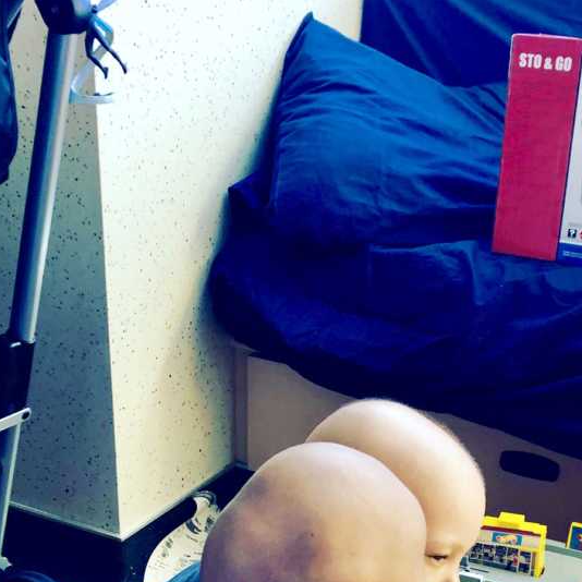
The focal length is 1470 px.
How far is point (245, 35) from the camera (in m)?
2.189
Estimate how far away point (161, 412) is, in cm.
221.5
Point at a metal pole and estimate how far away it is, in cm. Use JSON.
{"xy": [32, 255], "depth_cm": 170.5}
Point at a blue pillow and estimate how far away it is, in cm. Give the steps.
Position in the image: (379, 148)
Edge pixels: (275, 109), (495, 192)
Span in pixels = √((495 − 275)² + (192 − 109)²) = 235 px
Real span ≈ 35.4 cm
Distance from the camera = focal length × real span / span in pixels = 1470 × 35.4 / 235 = 221.4 cm
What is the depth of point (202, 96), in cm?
211.4
